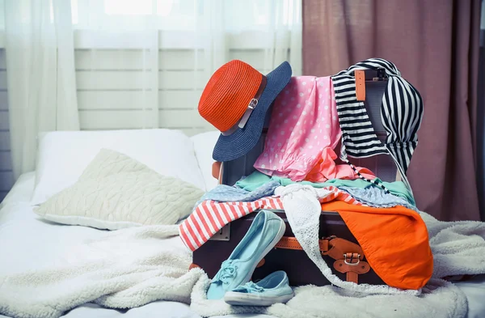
| deeper object, the white knitted pillow vs the open suitcase at (330, 220) | the white knitted pillow |
| depth offset the spot at pixel (153, 95) relative to the navy blue sun hat at (240, 105) | 88 centimetres |
| deeper object, the spot at pixel (326, 5) vs the spot at pixel (422, 265) | the spot at pixel (326, 5) |
| range the white knitted pillow at (121, 196) to the open suitcase at (330, 220) | 69 centimetres |
| dist the spot at pixel (326, 5) to the teal folded garment at (362, 184) | 111 centimetres |
| camera proximity the teal folded garment at (362, 184) vs the spot at pixel (231, 23) | the teal folded garment at (362, 184) |
| the navy blue sun hat at (240, 105) to the spot at pixel (231, 23) dist | 96 centimetres |
